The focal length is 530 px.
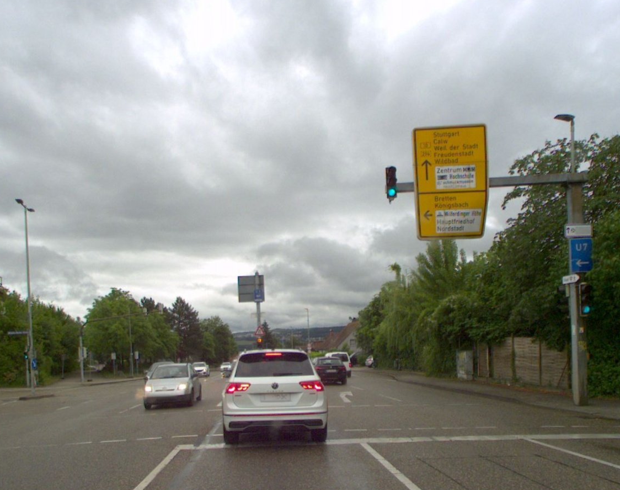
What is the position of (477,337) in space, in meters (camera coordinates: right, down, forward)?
(7.22, 4.07, 23.73)

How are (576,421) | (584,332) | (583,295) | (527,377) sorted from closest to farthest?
(576,421)
(583,295)
(584,332)
(527,377)

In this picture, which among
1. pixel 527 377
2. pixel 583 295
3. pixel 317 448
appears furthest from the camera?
pixel 527 377

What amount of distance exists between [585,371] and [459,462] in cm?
1166

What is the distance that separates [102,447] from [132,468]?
2616 millimetres

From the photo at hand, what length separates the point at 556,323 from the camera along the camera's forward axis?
17.4 meters

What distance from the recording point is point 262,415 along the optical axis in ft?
27.0

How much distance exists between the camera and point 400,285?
134 feet

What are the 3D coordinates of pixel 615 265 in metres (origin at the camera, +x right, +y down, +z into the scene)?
(7.27, 0.61, 13.77)

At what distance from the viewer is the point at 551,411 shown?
13.9m

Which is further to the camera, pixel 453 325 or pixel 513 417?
pixel 453 325

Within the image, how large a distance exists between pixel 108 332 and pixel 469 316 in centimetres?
4656

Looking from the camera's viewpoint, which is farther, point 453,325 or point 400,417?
point 453,325

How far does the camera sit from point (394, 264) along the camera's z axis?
154ft

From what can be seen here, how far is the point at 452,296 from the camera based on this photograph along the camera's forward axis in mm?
26046

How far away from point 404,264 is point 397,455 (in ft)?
111

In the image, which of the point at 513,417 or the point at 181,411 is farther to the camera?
the point at 181,411

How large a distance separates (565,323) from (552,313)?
3.01 feet

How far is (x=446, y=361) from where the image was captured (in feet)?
95.7

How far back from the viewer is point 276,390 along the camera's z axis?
8.39 metres

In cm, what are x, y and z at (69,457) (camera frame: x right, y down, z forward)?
(-396, 341, 801)

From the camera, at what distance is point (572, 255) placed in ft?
50.7

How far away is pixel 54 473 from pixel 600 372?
15.2 meters
